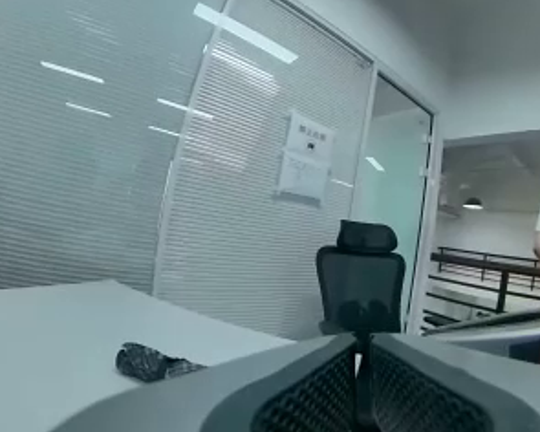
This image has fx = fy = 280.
Question: I want to know how far the surface at 282,295 is from the camera. Use a full sentence.
Answer: Seen from the camera, the surface at 282,295 lies at a depth of 5.0 feet.

Question: Depth reading at the surface at 295,215? Use a full sentence.
Answer: The distance from the camera to the surface at 295,215 is 5.0 feet.

Question: How far is the surface at 127,323 from where the picture was taken? Use a full sentence.
Answer: Looking through the camera, the surface at 127,323 is about 2.5 feet away.

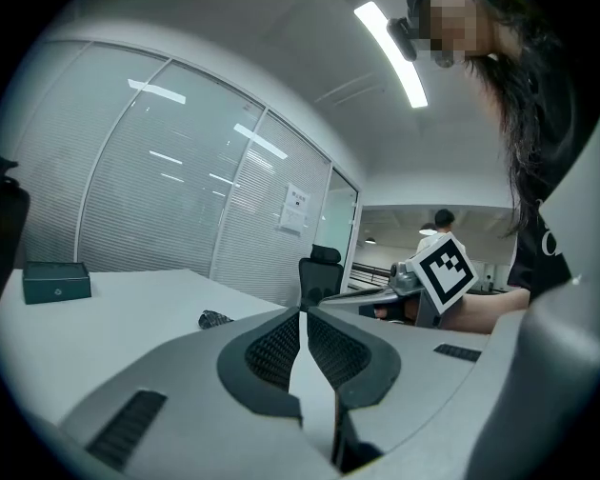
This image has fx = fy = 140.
Question: I want to know how far the surface at 296,219 is from the camera. Use a full sentence.
Answer: Seen from the camera, the surface at 296,219 lies at a depth of 5.0 feet.

Question: Depth reading at the surface at 349,211? Use a full sentence.
Answer: The distance from the camera to the surface at 349,211 is 7.5 feet.

Question: How far is the surface at 248,231 from where the picture was taken? Use a full sentence.
Answer: Looking through the camera, the surface at 248,231 is about 3.9 feet away.

